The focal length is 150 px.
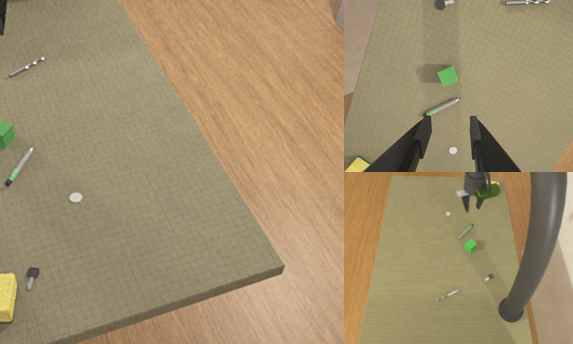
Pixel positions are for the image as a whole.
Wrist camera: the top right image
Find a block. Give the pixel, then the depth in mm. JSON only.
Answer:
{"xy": [447, 75], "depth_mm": 333}

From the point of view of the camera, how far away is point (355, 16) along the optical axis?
73.0cm

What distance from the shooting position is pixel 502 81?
0.37 m

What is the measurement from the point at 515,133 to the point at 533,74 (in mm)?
166

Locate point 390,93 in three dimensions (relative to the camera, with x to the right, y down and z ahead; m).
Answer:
(-0.172, 0.020, 0.377)

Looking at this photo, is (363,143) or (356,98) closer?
(356,98)

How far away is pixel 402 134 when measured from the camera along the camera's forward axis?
40.5cm

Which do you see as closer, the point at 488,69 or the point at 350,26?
the point at 488,69

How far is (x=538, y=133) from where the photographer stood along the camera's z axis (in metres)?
0.41

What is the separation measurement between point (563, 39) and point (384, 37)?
414 millimetres

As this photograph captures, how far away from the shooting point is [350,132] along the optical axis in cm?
40.1

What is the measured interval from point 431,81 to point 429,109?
7.7 cm

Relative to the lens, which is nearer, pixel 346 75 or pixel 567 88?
pixel 567 88

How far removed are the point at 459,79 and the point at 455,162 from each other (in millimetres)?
244

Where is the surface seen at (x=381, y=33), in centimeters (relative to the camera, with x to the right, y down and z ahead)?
(-17.4, -11.9, 34.1)

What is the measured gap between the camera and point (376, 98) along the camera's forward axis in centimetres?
37.9

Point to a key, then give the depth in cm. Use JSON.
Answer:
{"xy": [442, 4], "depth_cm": 32.6}

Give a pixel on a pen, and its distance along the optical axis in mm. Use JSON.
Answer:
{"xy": [441, 107], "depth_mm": 377}

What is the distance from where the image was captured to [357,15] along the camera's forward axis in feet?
2.41

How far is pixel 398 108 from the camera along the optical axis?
1.269 ft

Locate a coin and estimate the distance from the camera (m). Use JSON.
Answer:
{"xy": [453, 150], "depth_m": 0.418}
